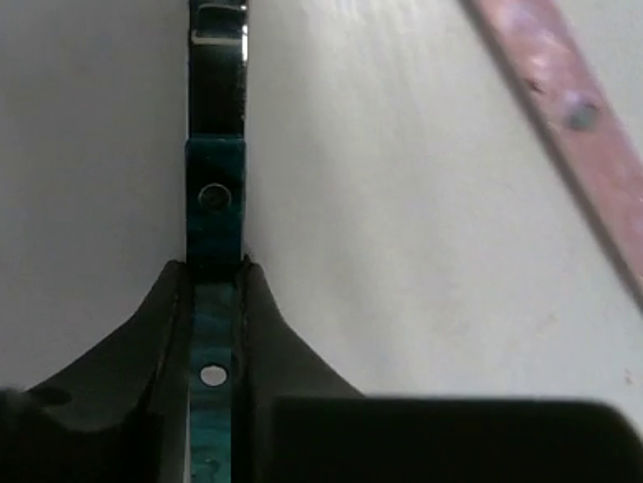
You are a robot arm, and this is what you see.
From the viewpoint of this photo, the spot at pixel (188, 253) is 0.130 m away.
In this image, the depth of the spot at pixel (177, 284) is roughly 0.124 m.
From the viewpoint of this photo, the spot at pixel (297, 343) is 0.098 m away.
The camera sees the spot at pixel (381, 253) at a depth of 0.152 m.
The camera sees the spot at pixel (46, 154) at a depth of 0.128 m.
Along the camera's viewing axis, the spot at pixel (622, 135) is 0.145 m out.
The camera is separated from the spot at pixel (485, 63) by 0.133 m.
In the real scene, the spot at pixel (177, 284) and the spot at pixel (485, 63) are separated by 0.076 m, point to point.
